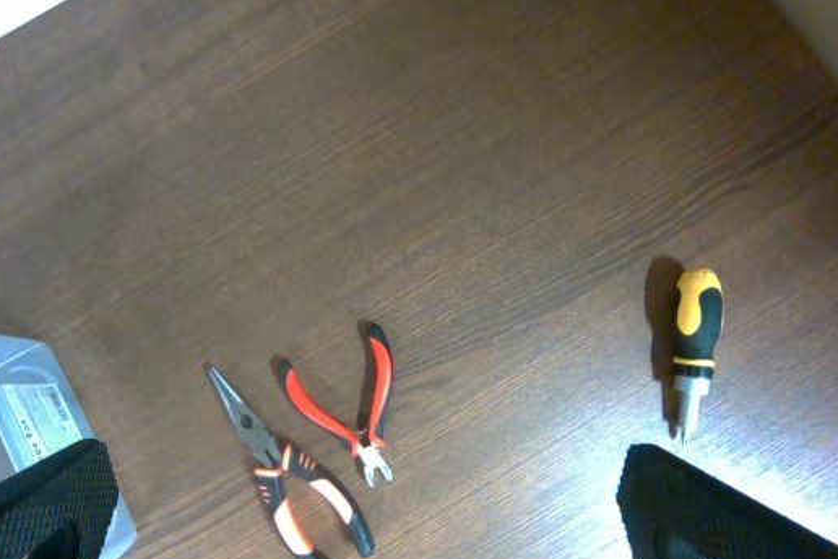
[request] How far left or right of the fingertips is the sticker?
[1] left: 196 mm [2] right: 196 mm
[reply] [1]
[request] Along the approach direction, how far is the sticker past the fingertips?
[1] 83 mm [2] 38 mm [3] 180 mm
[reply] [3]
